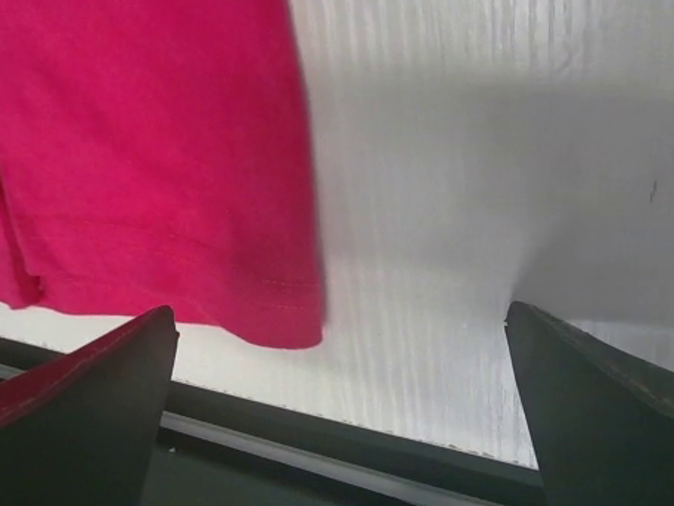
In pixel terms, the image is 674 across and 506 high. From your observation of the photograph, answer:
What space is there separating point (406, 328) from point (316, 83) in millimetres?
75

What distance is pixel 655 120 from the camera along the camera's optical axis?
118mm

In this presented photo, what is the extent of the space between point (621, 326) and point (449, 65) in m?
0.076

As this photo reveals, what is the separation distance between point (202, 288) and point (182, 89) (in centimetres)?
6.7

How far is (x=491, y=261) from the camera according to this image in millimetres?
149

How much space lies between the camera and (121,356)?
0.378ft

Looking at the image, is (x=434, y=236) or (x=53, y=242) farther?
(x=53, y=242)

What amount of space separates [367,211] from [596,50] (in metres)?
0.068

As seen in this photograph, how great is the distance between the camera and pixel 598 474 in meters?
0.099

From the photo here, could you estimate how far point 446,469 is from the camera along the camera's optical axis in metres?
0.195

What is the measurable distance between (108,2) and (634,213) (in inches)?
5.88

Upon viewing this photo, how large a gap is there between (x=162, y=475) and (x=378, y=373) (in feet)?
0.430

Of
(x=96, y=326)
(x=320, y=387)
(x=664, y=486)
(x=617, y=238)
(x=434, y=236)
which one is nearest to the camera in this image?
(x=664, y=486)

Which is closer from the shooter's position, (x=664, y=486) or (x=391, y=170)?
(x=664, y=486)

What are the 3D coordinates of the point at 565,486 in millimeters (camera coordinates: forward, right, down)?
(114, 45, 46)

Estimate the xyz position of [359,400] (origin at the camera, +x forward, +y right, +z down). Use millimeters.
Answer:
(197, 8, 49)

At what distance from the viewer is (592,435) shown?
10.0cm

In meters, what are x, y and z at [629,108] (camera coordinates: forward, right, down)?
(0.119, 0.061, -0.030)

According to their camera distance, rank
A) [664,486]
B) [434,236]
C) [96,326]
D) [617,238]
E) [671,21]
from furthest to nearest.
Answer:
1. [96,326]
2. [434,236]
3. [617,238]
4. [671,21]
5. [664,486]

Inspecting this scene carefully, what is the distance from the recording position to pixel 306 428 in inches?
8.50

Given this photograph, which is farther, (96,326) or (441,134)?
(96,326)

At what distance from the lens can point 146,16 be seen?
0.161 m

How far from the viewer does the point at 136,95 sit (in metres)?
0.175
